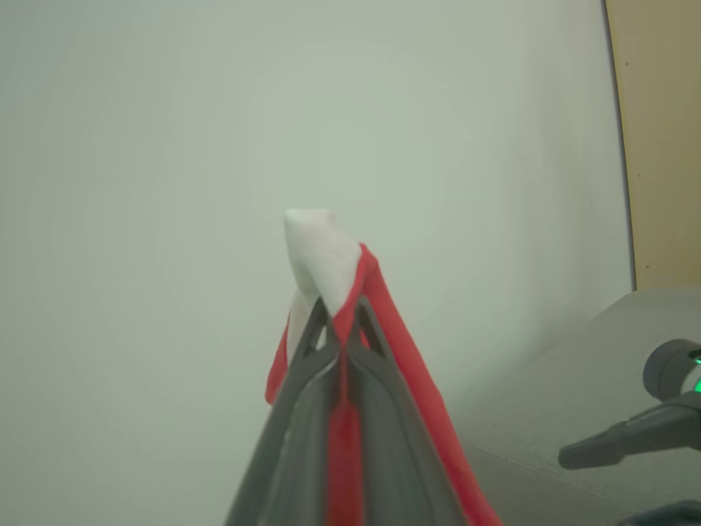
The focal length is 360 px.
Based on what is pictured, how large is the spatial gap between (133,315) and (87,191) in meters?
0.19

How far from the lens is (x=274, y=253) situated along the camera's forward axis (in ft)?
2.19

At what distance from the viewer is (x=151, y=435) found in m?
0.54

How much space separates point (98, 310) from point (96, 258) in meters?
0.08

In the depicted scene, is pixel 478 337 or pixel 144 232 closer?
pixel 144 232

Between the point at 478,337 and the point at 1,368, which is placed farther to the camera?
the point at 478,337

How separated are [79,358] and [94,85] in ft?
1.31

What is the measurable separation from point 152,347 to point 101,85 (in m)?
0.41

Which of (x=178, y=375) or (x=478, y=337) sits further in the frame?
(x=478, y=337)

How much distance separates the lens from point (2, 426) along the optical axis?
1.443 ft

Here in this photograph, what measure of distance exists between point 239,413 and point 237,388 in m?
0.04

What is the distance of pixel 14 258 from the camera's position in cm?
45.5

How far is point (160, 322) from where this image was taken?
556 millimetres

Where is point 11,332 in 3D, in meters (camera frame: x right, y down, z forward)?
(-0.447, 0.092, 0.451)

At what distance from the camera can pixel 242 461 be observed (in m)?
0.62

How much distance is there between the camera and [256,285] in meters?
0.65

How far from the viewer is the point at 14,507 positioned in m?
0.44

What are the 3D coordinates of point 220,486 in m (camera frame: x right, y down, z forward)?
(-0.218, 0.376, 0.596)

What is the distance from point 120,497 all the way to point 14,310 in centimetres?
30.8

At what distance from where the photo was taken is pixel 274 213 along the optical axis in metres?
0.66

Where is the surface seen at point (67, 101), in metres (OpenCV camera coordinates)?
(-0.409, -0.233, 0.491)
